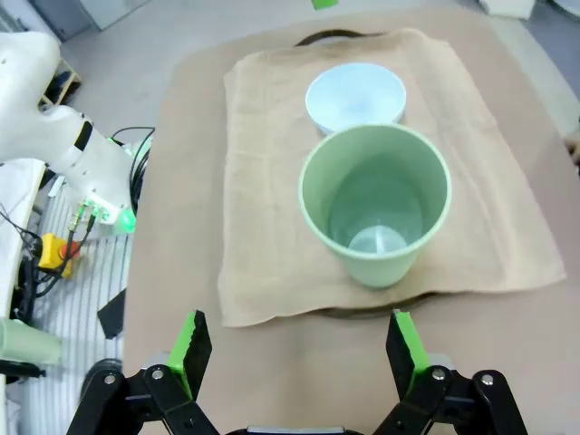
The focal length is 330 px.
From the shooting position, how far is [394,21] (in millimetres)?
474

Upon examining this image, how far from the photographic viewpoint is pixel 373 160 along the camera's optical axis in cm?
22.1

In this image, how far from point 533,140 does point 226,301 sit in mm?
413

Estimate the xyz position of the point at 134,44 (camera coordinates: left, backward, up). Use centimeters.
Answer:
(145.0, -243.0, 165.0)

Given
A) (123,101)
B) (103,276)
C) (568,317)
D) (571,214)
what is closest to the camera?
(568,317)

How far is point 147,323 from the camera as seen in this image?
1.181 ft

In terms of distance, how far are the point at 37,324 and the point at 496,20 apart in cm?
271.6

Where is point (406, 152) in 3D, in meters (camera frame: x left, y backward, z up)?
(-0.073, -0.200, 0.047)

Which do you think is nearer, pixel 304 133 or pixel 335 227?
pixel 335 227

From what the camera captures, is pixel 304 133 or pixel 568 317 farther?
pixel 304 133

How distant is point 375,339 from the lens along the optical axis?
0.29 meters

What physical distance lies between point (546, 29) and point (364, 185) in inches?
97.14

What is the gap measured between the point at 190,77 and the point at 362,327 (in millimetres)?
499

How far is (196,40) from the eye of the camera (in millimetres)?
2142

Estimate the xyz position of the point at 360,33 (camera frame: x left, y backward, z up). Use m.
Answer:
(-0.102, -0.437, 0.294)

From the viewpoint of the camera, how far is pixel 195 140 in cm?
45.7

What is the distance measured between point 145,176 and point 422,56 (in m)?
0.45

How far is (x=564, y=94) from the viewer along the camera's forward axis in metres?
1.26

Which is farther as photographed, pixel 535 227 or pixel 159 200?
pixel 159 200

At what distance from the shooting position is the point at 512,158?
326mm

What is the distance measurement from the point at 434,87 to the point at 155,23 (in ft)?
10.28

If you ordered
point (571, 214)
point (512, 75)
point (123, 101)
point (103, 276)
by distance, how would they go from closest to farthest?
point (571, 214), point (512, 75), point (103, 276), point (123, 101)

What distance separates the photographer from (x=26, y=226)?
0.67m
